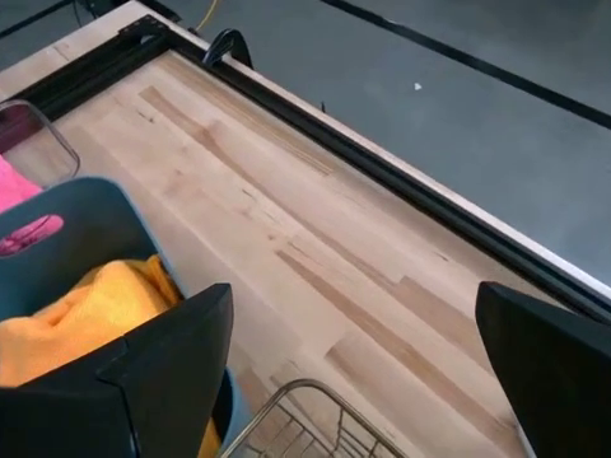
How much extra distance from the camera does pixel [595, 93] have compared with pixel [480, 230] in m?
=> 1.27 m
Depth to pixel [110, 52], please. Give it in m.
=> 0.66 m
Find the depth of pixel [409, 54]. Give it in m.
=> 1.96 m
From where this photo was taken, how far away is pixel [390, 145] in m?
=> 1.66 m
